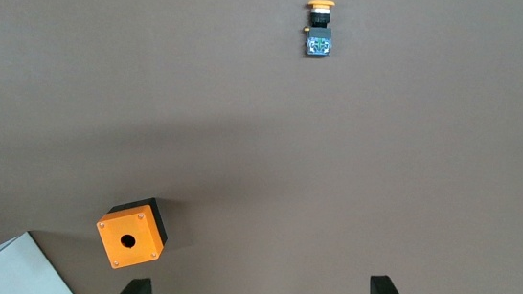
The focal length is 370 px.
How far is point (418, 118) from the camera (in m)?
0.603
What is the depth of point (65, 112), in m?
0.559
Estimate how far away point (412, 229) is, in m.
0.649
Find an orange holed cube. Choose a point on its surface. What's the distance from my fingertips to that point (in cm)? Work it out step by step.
Where the fingertips would meet: pixel (261, 283), depth ≈ 16.4 cm
Orange holed cube: pixel (133, 234), depth ≈ 54.4 cm
Ahead = object depth − fingertip depth = 54.4 − 16.4 = 38.0 cm
Right of the fingertips ≈ -21.3 cm
Down from the fingertips ≈ 6.6 cm
Distance = √(ahead² + right² + down²) = √(38.0² + (-21.3)² + 6.6²) = 44.1 cm
